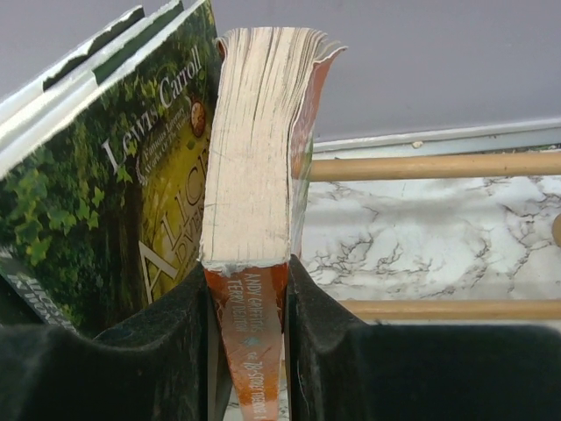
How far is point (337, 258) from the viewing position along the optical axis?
36.0cm

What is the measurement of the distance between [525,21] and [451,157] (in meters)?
0.131

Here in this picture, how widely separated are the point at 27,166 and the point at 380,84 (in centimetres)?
31.2

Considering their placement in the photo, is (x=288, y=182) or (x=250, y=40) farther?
(x=250, y=40)

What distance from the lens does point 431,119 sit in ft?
1.284

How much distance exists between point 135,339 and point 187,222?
0.109 m

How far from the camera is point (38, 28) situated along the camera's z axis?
0.255 m

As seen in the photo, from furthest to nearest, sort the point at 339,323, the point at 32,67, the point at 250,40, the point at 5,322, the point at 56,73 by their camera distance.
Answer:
the point at 32,67, the point at 250,40, the point at 56,73, the point at 5,322, the point at 339,323

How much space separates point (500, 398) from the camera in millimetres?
31

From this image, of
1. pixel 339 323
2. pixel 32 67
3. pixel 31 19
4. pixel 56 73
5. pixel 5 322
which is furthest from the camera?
pixel 32 67

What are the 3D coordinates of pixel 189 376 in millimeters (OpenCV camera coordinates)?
(-19, 34, 78)

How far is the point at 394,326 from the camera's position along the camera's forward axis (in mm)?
35

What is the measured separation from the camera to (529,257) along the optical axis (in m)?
0.346

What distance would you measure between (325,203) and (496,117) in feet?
0.651

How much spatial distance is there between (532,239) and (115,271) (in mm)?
368

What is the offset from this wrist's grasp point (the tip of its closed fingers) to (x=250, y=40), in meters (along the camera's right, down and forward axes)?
(-0.002, -0.092, 0.014)

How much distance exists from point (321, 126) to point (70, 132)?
1.046 ft

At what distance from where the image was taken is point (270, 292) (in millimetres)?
119

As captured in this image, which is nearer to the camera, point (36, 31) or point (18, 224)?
point (18, 224)

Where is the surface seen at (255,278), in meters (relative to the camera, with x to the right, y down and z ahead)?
(-0.008, 0.020, 0.114)

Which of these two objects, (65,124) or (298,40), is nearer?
(65,124)

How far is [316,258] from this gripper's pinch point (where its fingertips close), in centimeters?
21.9

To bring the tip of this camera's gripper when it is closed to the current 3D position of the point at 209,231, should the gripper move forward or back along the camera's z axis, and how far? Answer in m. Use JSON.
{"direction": "back", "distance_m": 0.032}

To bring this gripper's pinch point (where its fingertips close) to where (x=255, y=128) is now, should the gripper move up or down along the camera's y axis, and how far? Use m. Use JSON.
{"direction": "up", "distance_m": 0.049}

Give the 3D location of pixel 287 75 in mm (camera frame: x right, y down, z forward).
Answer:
(3, -54, 152)

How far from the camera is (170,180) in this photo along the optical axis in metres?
0.155

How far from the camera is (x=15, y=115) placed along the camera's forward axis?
10.9 cm
